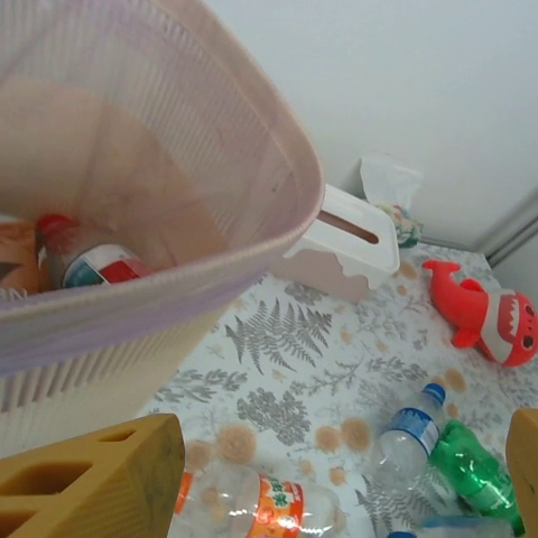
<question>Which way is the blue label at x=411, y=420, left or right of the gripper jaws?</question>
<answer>right</answer>
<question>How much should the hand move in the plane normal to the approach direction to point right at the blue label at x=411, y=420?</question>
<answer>right by 81 millimeters, down by 300 millimeters</answer>
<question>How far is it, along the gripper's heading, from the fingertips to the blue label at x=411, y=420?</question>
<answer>311 millimeters</answer>
